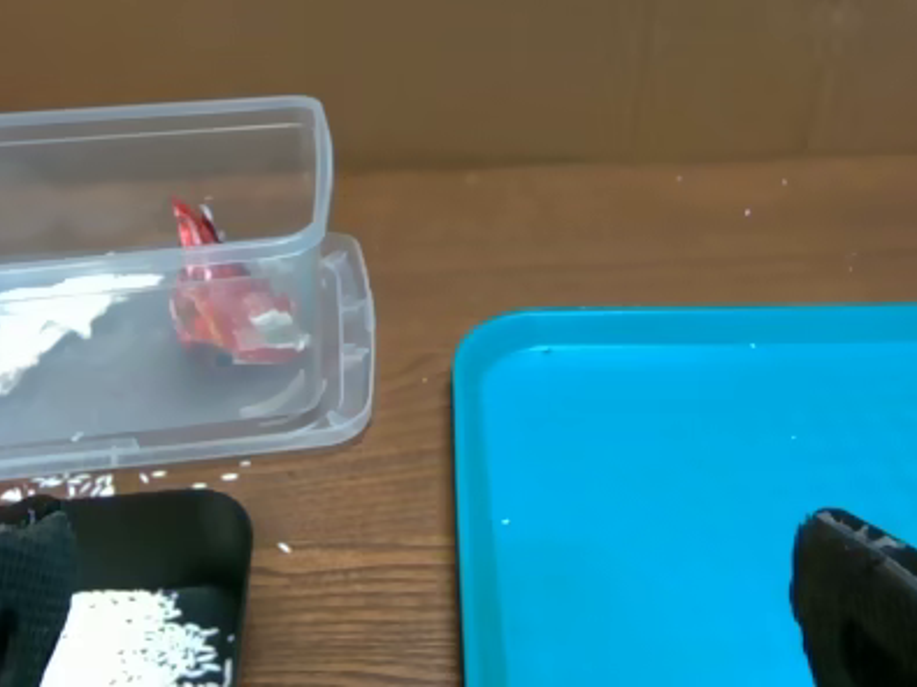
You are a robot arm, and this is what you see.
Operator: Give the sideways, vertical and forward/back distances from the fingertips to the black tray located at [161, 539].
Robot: It needs 99 mm to the left, 131 mm down and 127 mm forward.
